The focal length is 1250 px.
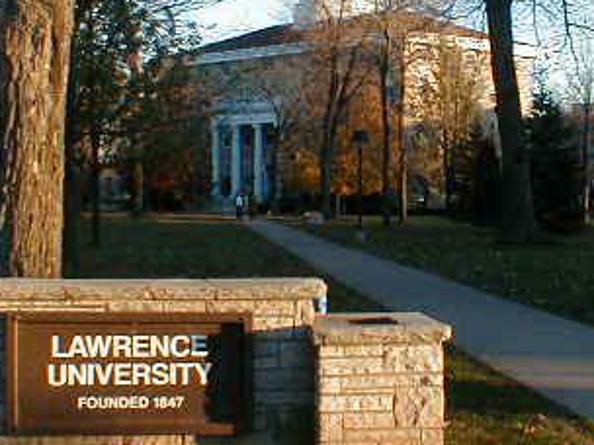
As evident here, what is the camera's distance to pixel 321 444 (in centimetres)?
718

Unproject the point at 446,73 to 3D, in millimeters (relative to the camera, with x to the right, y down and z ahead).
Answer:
(7214, -7222, 59690)

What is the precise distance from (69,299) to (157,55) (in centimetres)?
1969

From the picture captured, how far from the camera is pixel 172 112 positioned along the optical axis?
32182 mm

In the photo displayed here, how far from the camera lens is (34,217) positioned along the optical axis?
29.2ft

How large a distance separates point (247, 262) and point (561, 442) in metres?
17.7

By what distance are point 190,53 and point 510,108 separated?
804cm

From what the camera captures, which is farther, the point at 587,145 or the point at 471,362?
the point at 587,145

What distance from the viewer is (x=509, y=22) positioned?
101 ft

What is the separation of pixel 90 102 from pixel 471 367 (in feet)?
48.5

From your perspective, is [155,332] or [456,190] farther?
[456,190]

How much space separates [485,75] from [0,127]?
5558 centimetres

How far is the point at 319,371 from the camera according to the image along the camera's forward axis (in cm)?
715

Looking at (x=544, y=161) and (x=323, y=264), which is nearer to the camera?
(x=323, y=264)

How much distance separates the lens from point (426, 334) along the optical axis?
7.09 m

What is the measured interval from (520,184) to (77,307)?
25372 mm

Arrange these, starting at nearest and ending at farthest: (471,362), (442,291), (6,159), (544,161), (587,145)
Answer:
(6,159)
(471,362)
(442,291)
(544,161)
(587,145)

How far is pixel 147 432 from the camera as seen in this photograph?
24.4ft

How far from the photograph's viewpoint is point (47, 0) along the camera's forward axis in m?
8.87

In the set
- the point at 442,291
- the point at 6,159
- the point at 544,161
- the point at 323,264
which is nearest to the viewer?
the point at 6,159

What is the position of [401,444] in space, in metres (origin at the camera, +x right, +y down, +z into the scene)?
(0.61, 1.29, 7.27)

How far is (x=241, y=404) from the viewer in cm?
745

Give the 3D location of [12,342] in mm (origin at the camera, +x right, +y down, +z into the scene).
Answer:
(-1649, 697, 7439)
